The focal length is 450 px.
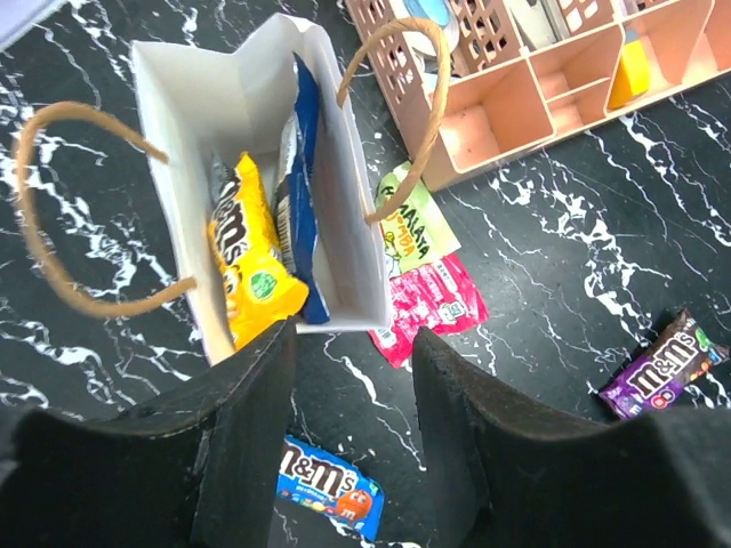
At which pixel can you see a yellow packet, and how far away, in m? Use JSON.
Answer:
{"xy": [254, 257], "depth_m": 0.231}

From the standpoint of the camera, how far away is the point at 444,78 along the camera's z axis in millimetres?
119

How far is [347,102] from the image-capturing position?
0.198m

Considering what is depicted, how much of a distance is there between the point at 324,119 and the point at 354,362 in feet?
0.784

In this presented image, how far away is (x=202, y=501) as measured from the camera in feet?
0.213

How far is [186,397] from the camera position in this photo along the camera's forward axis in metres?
0.084

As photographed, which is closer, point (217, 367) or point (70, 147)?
point (217, 367)

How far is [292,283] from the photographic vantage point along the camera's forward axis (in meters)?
0.216

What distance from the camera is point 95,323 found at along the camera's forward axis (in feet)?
1.243

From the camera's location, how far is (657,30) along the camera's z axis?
0.392 meters

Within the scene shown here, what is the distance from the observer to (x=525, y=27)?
14.84 inches

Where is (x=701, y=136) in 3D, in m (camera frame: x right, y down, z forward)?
(0.341, -0.139, 0.438)

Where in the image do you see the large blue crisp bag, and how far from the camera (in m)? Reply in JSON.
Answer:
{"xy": [300, 194], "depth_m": 0.220}

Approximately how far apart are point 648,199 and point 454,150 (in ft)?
0.658

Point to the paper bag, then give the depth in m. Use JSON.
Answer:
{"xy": [348, 217], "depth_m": 0.225}

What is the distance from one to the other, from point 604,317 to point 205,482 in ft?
1.464

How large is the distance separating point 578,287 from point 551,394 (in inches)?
4.14

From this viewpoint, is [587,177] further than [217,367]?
Yes

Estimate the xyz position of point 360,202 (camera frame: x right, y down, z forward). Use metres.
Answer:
(0.001, -0.034, 0.204)

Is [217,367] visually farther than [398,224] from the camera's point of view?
No
